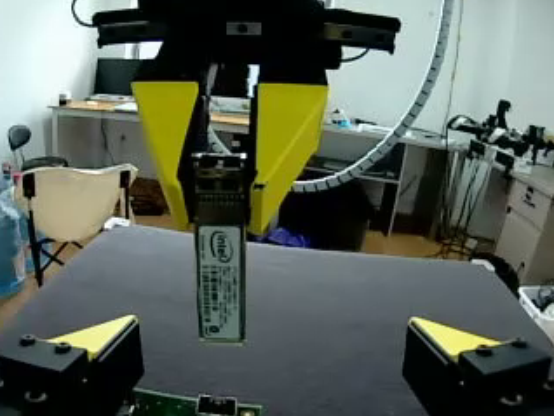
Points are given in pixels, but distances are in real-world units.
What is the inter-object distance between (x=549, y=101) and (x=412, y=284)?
296.3 centimetres

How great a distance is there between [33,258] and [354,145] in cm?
229.7

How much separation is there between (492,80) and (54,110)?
3458mm

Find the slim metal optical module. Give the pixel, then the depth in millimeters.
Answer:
(222, 275), 122 millimeters

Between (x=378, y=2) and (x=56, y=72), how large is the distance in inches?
101.97

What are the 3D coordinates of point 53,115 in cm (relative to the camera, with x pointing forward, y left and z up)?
(229.0, 165.9, 66.5)

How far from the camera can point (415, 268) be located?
0.575 metres

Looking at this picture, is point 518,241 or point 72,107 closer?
point 518,241

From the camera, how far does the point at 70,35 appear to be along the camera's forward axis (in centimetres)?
232.4

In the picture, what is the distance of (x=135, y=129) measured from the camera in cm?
286.3

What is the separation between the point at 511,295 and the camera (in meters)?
0.501

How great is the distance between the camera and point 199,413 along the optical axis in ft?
0.404

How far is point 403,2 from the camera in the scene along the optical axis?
8.144ft

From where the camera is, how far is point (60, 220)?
1243mm

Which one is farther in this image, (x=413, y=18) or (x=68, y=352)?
(x=413, y=18)

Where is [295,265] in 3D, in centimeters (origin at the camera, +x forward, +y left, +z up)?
(55.6, -2.8, -8.8)

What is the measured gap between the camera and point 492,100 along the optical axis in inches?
101.68

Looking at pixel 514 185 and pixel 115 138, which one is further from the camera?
pixel 115 138
